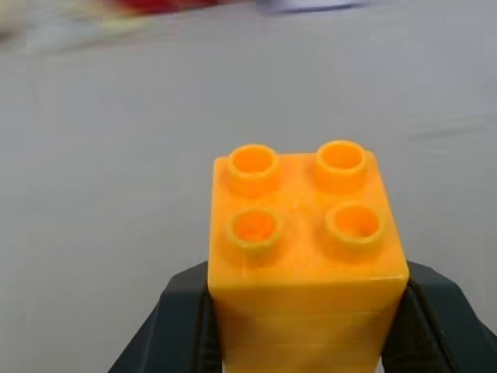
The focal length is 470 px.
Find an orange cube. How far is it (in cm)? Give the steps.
Position in the image: (307, 263)
Edge pixels: (210, 267), (405, 259)
Apparent span = √((405 − 210)² + (267 − 259)²) = 195 px
True span ≈ 3.2 cm
Depth = focal length × true span / apparent span = 470 × 3.2 / 195 = 7.7 cm
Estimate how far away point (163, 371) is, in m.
0.063
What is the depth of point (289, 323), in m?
0.082
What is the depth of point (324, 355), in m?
0.090
